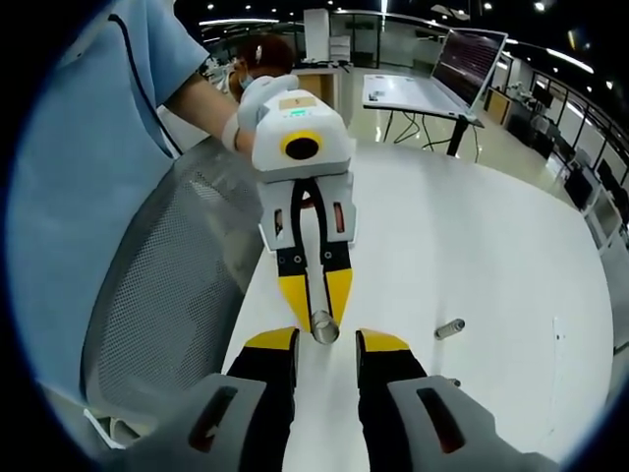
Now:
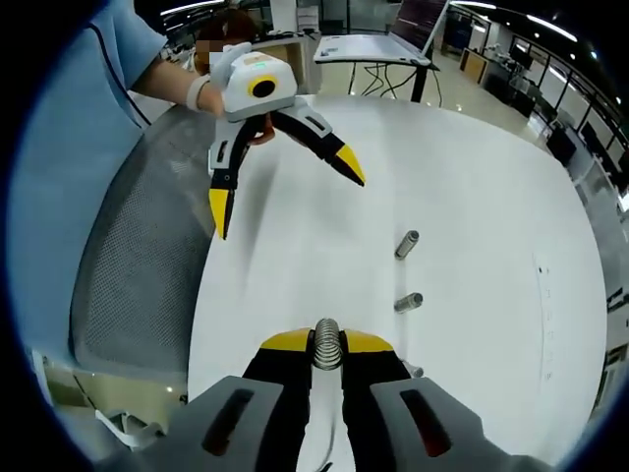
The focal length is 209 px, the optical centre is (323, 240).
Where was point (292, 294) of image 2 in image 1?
[332, 363]
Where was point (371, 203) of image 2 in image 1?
[415, 272]
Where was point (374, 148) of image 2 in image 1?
[419, 210]
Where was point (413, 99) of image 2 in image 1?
[449, 152]
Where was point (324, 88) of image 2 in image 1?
[354, 123]
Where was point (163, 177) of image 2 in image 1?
[196, 215]
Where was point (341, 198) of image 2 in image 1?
[386, 265]
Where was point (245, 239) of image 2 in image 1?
[284, 298]
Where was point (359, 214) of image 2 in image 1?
[403, 285]
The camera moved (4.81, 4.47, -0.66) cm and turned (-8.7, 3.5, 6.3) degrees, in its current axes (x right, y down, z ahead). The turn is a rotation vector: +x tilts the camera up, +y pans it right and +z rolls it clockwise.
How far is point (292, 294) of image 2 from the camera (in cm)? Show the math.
Match in image 1: (332, 363)
Lens distortion: too large to triangulate
Estimated depth: about 24.4 cm
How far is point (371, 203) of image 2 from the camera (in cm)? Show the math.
Match in image 1: (415, 272)
Lens distortion: too large to triangulate
Estimated depth: about 29.8 cm
